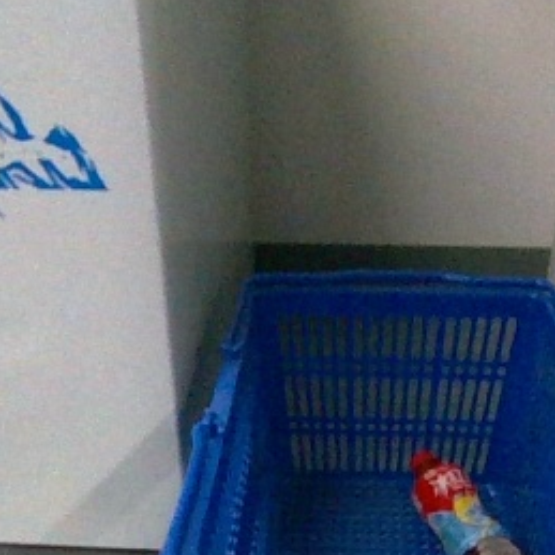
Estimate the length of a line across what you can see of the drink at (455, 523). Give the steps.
Actual size ≈ 5.3 cm
Edge pixels: (438, 535), (482, 505)
Size in the image = √((482 − 438)² + (535 − 505)²) = 53 px
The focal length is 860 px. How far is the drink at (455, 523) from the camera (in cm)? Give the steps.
Depth = focal length × actual size / size in the image = 860 × 5.3 / 53 = 86.0 cm
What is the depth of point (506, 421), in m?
0.916
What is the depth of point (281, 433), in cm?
91.1
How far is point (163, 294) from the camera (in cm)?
66.5
